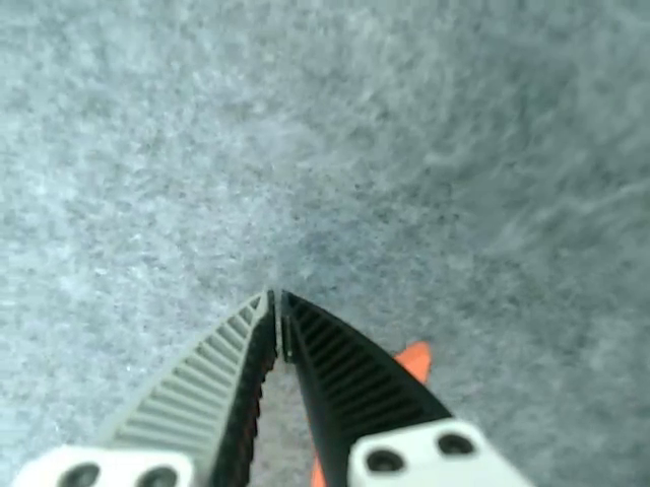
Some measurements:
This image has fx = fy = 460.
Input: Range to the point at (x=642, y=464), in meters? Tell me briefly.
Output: The z-distance from the camera to the point at (x=642, y=464) is 0.149 meters.
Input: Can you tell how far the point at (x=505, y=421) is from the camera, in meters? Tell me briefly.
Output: The point at (x=505, y=421) lies at roughly 0.142 meters from the camera.
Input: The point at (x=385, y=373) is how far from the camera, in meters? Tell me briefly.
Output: The point at (x=385, y=373) sits 0.092 meters from the camera.
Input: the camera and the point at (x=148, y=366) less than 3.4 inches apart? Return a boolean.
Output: False
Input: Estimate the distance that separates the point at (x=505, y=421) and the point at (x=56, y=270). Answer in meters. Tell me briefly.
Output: Going straight from the point at (x=505, y=421) to the point at (x=56, y=270) covers 0.136 meters.
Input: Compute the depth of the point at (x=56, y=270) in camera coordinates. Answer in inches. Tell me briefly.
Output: In camera coordinates, the point at (x=56, y=270) has a depth of 4.7 inches.
